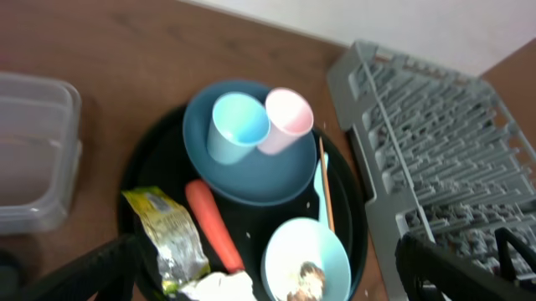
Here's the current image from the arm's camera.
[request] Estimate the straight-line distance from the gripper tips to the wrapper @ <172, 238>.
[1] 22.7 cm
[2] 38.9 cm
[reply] 1
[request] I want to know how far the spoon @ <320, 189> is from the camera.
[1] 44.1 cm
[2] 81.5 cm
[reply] 1
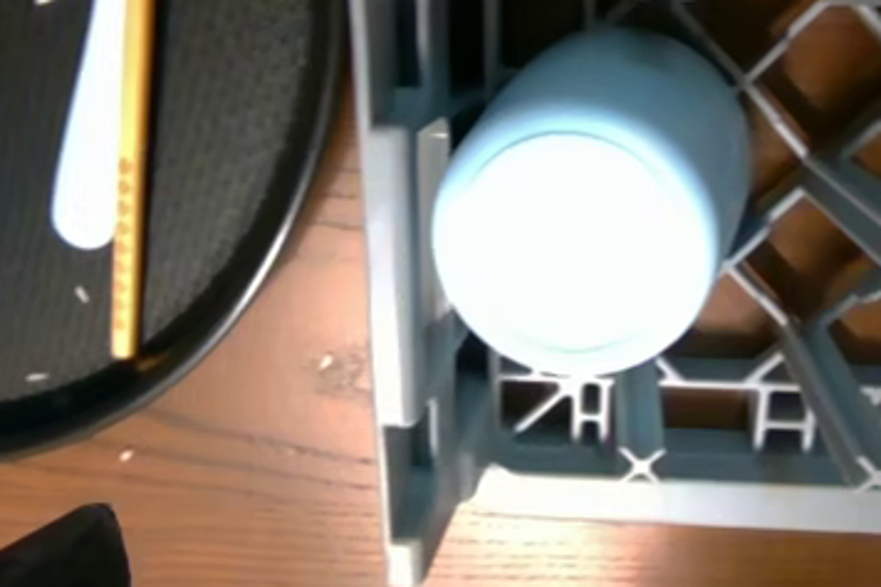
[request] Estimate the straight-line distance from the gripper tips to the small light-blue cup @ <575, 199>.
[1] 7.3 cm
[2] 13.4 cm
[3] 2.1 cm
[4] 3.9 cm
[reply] 1
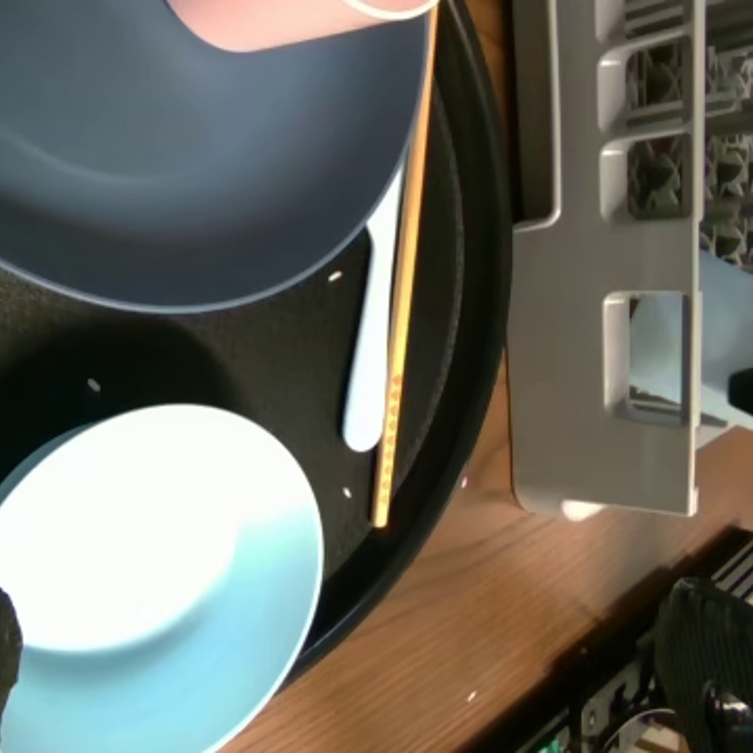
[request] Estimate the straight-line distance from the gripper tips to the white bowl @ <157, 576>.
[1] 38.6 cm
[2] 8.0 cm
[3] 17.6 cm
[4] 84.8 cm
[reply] 3
